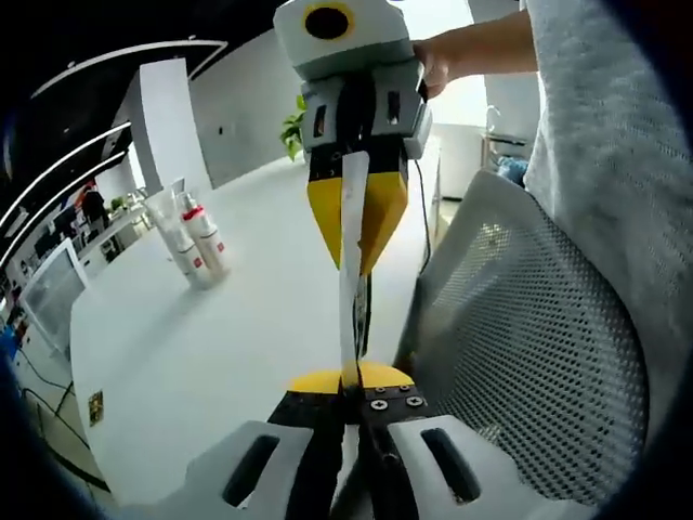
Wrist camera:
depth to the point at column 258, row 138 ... 2577 mm
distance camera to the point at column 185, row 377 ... 200 mm
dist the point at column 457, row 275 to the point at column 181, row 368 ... 349 mm
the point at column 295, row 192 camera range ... 720 mm
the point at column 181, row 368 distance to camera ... 210 mm
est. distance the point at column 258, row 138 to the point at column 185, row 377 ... 3137 mm
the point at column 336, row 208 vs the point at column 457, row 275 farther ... the point at column 457, row 275
